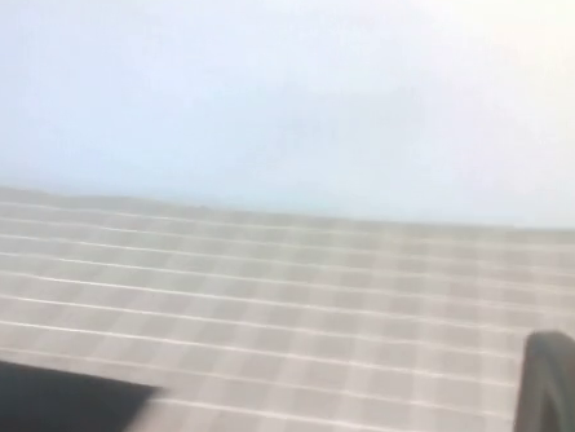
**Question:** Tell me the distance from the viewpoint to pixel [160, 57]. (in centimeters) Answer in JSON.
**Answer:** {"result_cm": 79.8}

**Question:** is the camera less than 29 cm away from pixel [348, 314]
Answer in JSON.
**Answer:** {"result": false}

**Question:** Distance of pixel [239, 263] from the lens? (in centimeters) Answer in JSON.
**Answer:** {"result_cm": 74.5}

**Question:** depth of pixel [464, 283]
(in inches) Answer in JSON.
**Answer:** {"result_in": 28.3}

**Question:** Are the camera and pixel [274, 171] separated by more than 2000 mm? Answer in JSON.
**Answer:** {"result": false}

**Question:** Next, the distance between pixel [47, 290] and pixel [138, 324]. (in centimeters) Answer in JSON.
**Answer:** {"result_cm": 10.6}

